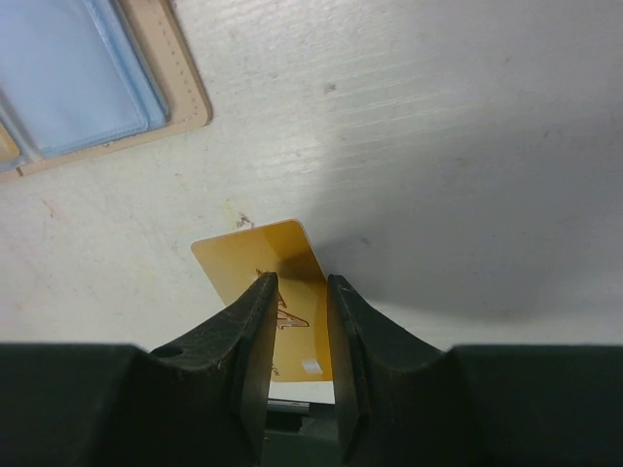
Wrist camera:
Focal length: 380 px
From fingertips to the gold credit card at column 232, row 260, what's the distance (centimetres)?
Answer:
Around 3.2 centimetres, I'd say.
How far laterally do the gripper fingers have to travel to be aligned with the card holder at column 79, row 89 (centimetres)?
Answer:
Best guess: 7.4 centimetres left.
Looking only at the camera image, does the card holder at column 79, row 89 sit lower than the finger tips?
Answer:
No.
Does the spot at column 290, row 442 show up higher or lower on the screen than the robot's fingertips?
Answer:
In the 2D image, the spot at column 290, row 442 appears lower than the robot's fingertips.
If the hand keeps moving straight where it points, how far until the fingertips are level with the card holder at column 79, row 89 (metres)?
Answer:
Approximately 0.036 metres.
